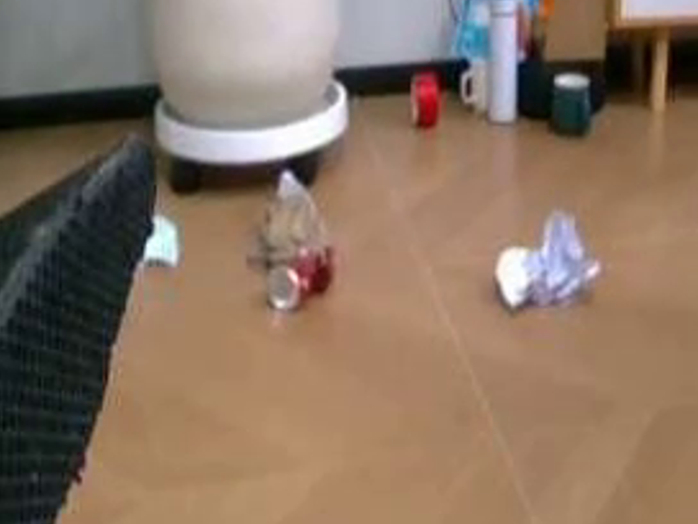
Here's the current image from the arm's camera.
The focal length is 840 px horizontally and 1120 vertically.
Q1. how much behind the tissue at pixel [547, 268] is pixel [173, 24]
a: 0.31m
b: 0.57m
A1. a: 0.31m

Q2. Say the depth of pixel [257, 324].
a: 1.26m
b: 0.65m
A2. a: 1.26m

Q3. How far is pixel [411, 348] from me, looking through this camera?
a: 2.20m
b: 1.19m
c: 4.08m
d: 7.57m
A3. b: 1.19m

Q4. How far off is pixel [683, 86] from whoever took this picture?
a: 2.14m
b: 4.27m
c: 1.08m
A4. a: 2.14m

